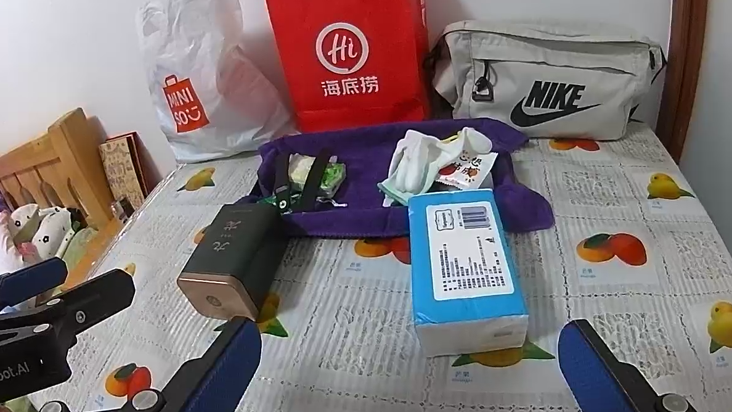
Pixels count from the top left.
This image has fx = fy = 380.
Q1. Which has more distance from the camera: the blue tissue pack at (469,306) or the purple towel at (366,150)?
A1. the purple towel

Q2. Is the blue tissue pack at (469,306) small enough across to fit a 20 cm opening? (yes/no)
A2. yes

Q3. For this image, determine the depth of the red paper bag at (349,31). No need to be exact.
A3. 52 cm

